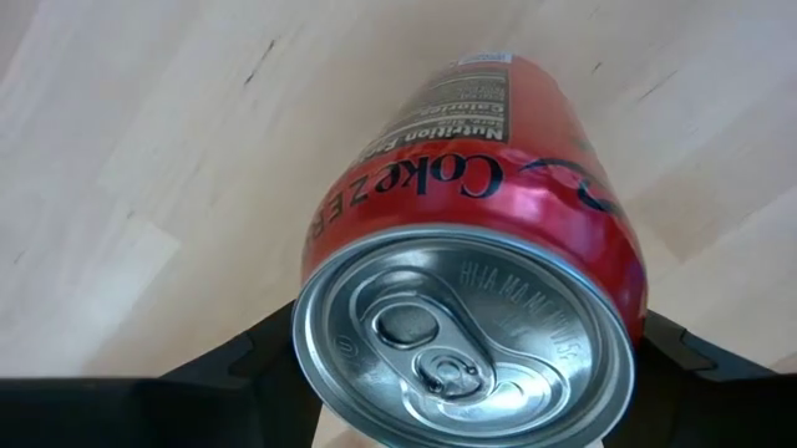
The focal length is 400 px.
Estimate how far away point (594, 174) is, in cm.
7.5
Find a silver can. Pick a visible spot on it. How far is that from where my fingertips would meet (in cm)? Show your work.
Where the fingertips would meet: at (439, 298), depth ≈ 11.0 cm
Silver can: at (463, 344), depth ≈ 6.7 cm
Ahead = object depth - fingertip depth = 6.7 - 11.0 = -4.3 cm
Right of the fingertips ≈ 0.0 cm
Down from the fingertips ≈ 0.0 cm
Straight-line distance = √(ahead² + right² + down²) = √((-4.3)² + 0.0² + 0.0²) = 4.3 cm
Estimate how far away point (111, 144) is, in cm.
17.7
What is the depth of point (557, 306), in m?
0.063
